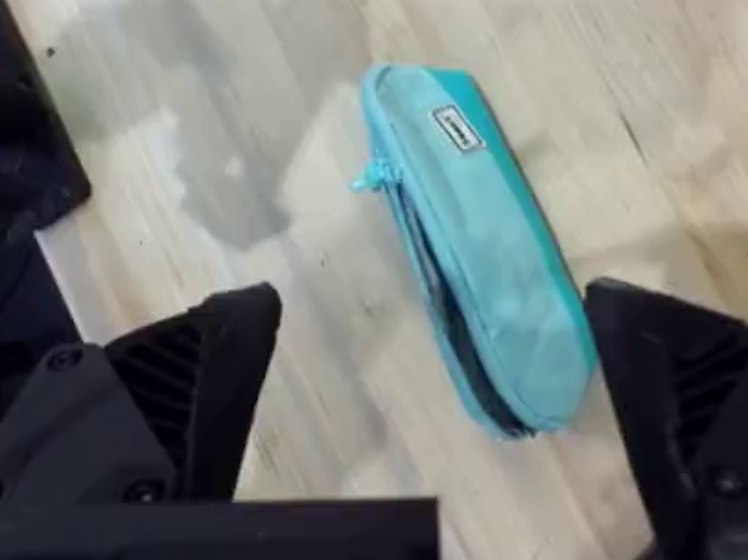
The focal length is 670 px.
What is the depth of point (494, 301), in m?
0.36
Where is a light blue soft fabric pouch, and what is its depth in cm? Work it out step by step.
Position in the image: (443, 168)
Endpoints: (381, 67), (561, 423)
Span in pixels = sqrt((561 - 381)^2 + (423 - 67)^2) = 399 px
Actual span: about 23.2 cm
Depth = focal length * actual span / span in pixels = 670 * 23.2 / 399 = 39.0 cm
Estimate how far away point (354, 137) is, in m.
0.47
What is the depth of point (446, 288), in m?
0.36
